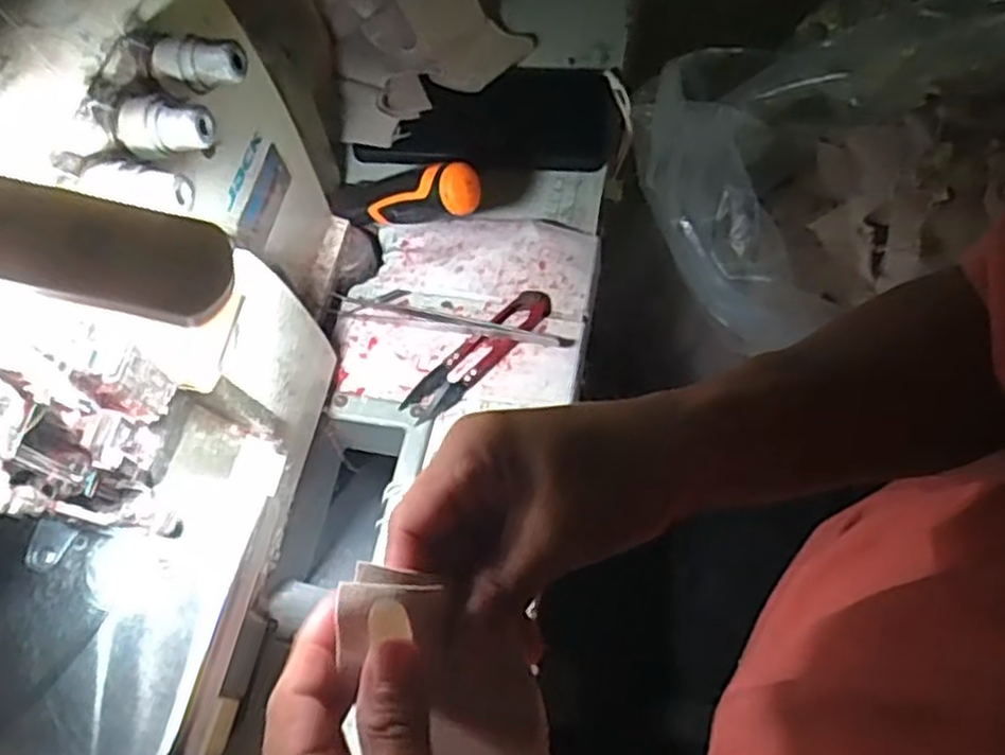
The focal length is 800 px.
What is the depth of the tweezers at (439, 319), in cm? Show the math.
Edge pixels: (339, 301), (573, 339)
Real span parallel to the image plane ~ 13.9 cm
Span in pixels = sqrt((573 - 339)**2 + (339 - 301)**2) = 237 px
Depth = focal length * real span / span in pixels = 800 * 13.9 / 237 = 46.9 cm
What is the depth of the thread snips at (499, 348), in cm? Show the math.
Edge pixels: (412, 415), (548, 295)
Real span parallel to the image plane ~ 10.4 cm
Span in pixels = sqrt((548 - 412)**2 + (415 - 295)**2) = 181 px
Depth = focal length * real span / span in pixels = 800 * 10.4 / 181 = 46.0 cm
